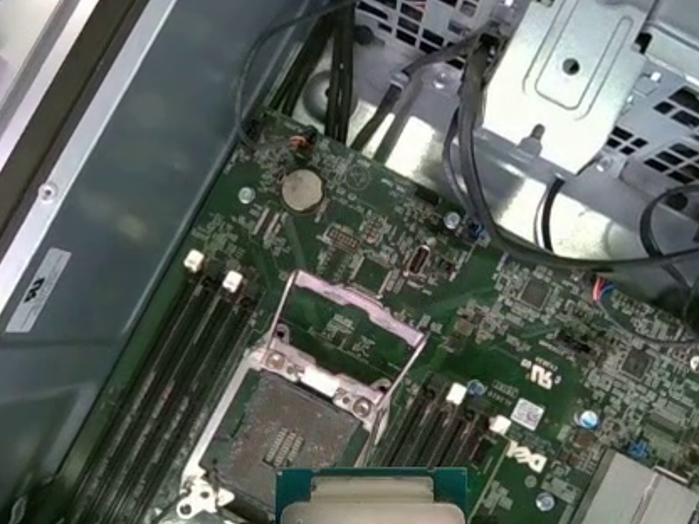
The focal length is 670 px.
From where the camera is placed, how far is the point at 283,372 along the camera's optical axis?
313mm

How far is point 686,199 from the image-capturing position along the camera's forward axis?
1.138 feet

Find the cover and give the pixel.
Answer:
[360,306]

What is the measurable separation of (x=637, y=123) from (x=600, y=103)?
0.066m

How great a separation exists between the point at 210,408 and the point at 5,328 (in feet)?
0.427

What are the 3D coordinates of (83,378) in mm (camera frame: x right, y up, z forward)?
(-119, -52, 292)

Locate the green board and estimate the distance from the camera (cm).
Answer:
(590, 378), 31.9 cm

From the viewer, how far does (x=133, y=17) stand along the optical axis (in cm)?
18.0

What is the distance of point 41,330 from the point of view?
224 mm

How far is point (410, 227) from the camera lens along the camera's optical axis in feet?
1.072

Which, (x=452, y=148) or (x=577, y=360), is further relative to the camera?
(x=452, y=148)

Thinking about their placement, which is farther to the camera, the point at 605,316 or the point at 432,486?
the point at 605,316

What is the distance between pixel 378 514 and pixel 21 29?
0.330 metres

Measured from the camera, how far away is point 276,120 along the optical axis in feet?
1.086

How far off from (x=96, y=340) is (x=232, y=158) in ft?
0.357

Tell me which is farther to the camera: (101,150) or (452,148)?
(452,148)

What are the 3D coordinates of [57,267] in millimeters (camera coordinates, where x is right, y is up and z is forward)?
(-94, -2, 213)

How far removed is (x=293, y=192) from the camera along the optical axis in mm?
323

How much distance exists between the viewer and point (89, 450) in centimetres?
31.1
